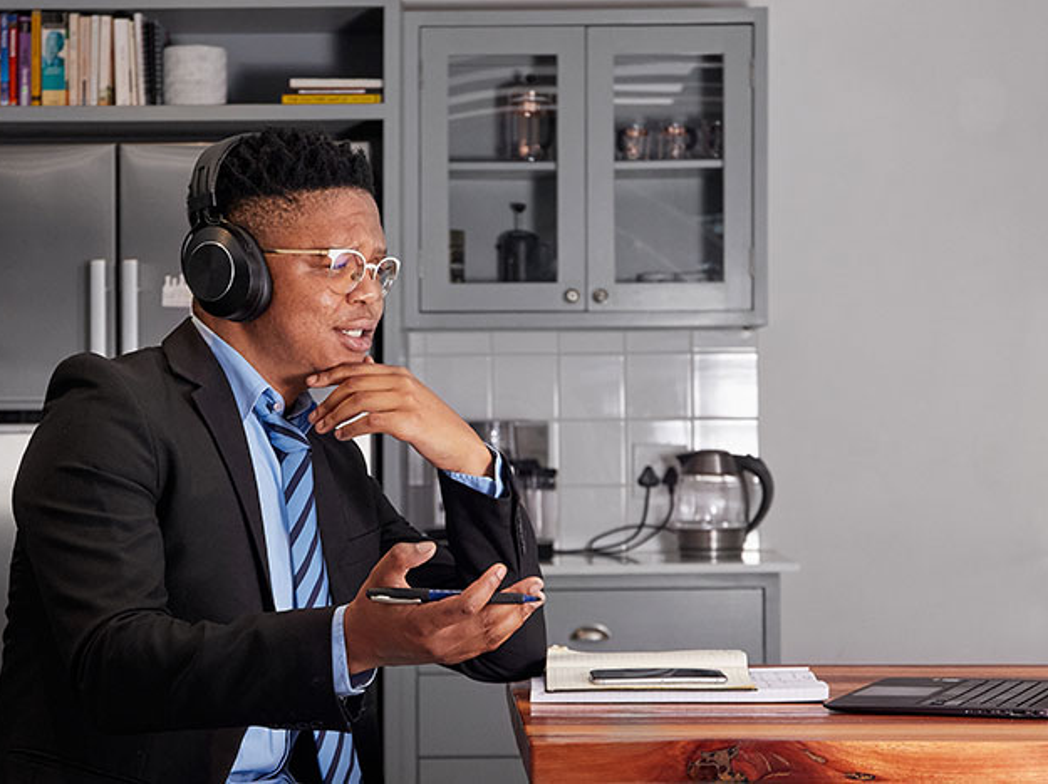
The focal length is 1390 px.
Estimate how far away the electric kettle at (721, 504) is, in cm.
333.2
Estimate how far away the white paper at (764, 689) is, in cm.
155.0
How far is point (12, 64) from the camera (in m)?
3.18
